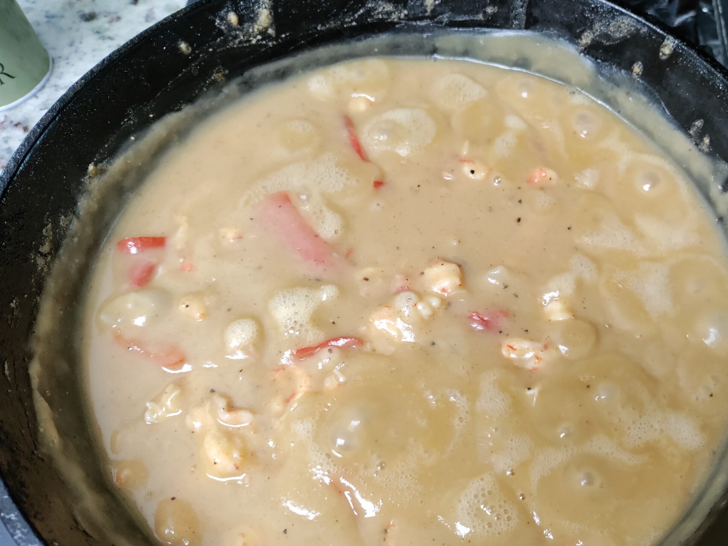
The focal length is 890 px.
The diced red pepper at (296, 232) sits 13.6 inches from the camera.
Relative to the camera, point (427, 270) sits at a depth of 13.2 inches.
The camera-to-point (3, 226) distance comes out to 11.9 inches.
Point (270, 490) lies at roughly 11.8 inches from the camera.
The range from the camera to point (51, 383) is 12.4 inches.
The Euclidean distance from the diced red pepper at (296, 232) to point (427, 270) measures 2.2 inches.
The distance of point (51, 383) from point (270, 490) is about 3.5 inches.
